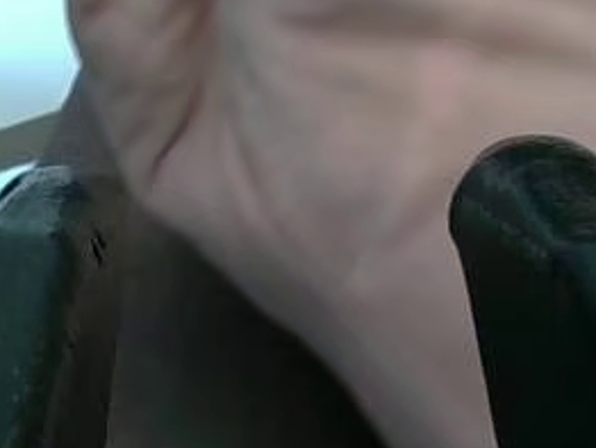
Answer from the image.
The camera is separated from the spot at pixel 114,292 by 3.8 inches.
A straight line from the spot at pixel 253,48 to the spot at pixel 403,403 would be 3.7 inches long.
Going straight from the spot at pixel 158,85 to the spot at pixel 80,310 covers 7.2 inches.
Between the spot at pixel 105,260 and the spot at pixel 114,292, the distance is 0.4 inches.
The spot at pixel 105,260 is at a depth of 3.4 inches.
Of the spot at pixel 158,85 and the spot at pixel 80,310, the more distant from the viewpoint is the spot at pixel 158,85.
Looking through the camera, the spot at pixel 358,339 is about 9.1 inches away.
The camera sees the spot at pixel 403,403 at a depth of 8.9 inches.
